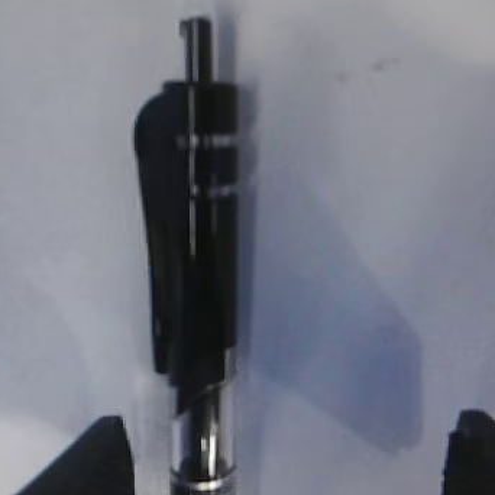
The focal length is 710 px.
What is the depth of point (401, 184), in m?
0.117
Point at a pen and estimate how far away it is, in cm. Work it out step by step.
Position in the image: (199, 342)
Edges: (152, 337), (236, 337)
Size in pixels = 236 - 152 = 84 px
Real size ≈ 1.4 cm
Distance = focal length · real size / size in pixels = 710 · 1.4 / 84 = 11.8 cm
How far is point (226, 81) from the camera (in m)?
0.113
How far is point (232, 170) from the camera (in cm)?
11.2
